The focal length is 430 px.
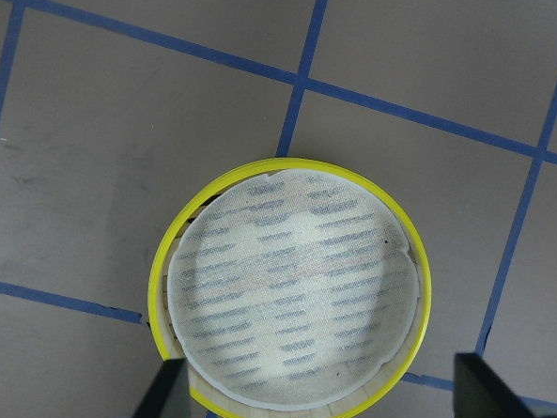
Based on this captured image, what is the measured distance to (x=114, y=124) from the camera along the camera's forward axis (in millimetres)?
366

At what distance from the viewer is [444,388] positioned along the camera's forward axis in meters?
0.422

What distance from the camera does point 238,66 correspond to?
36.8 centimetres

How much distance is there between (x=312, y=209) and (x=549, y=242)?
24.0 cm

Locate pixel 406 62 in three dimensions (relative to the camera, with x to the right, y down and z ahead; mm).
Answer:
(113, -129, 378)

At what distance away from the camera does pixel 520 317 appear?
0.418 meters

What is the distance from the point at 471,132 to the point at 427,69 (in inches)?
2.75

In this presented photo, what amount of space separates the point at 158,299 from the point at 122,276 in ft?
0.223

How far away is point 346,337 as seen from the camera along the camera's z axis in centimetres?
38.0

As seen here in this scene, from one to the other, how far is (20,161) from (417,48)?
35.2 centimetres

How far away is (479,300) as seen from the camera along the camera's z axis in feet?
1.353

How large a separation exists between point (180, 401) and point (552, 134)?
409mm

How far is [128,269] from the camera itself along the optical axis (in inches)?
15.07

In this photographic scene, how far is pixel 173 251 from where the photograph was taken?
34.1 cm

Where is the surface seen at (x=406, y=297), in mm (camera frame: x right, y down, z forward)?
(110, 76, 371)

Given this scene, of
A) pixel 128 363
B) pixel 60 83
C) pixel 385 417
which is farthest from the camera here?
pixel 385 417

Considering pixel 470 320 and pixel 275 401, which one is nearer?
pixel 275 401

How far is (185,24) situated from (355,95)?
15.5cm

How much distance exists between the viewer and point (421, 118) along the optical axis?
386mm

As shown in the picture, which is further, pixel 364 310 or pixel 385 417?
pixel 385 417

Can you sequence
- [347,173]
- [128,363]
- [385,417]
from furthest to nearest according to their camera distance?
[385,417]
[128,363]
[347,173]

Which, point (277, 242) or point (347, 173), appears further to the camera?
point (277, 242)

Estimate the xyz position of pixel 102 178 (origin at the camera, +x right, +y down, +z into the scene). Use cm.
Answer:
(-14.9, -2.6, 37.1)
